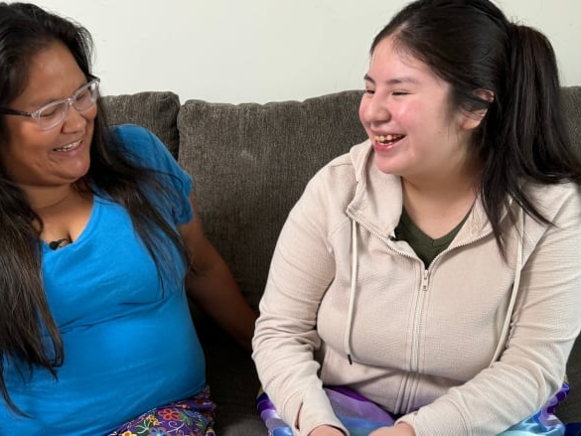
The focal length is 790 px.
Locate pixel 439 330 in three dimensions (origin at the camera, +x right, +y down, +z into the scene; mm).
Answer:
(244, 184, 1313)

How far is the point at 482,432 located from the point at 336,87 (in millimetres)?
1068

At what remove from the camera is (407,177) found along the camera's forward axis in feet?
4.32

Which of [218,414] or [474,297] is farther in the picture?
[218,414]

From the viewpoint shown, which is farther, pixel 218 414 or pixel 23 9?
pixel 218 414

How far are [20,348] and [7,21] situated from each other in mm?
528

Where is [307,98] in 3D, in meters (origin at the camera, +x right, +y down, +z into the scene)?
(0.04, -0.29, 1.95)

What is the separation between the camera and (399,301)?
4.35ft

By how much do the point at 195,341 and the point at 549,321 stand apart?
650 mm

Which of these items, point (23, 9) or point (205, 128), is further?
point (205, 128)

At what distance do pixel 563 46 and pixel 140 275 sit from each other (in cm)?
128

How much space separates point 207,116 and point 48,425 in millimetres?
756

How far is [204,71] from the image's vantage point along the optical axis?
207 cm

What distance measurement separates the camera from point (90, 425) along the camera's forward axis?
4.51 feet

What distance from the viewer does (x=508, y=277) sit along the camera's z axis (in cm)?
130

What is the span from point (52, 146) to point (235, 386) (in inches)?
26.5

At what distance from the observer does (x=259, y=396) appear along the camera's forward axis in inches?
59.3

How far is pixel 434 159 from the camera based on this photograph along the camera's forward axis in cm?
126

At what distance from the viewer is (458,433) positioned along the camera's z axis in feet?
4.11

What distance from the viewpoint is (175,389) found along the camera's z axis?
1454 millimetres

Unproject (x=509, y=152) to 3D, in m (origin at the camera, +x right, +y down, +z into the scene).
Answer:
(0.35, -0.11, 1.30)
